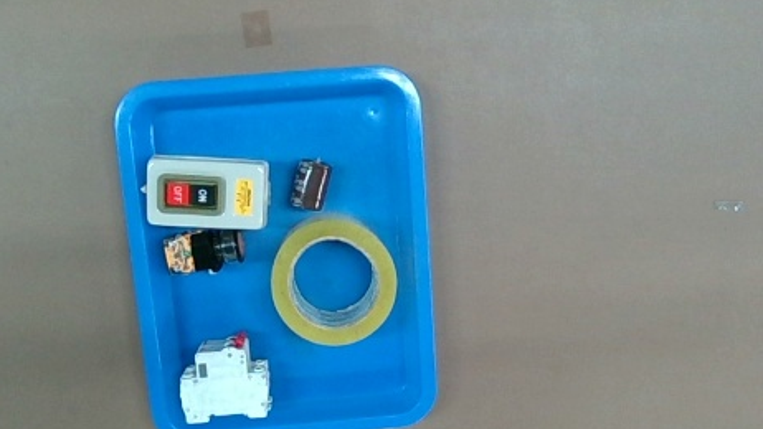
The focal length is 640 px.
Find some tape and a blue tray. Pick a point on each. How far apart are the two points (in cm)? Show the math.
Tape: pixel (345, 325), depth ≈ 56.6 cm
Blue tray: pixel (345, 117), depth ≈ 58.0 cm
Gap across the image ≈ 18.6 cm
Depth gap = 58.0 - 56.6 = 1.4 cm
Total distance = √(gap across the image² + depth gap²) = √(18.6² + 1.4²) = 18.7 cm
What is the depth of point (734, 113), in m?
0.600
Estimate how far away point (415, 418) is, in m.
0.601
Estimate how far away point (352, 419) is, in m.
0.598
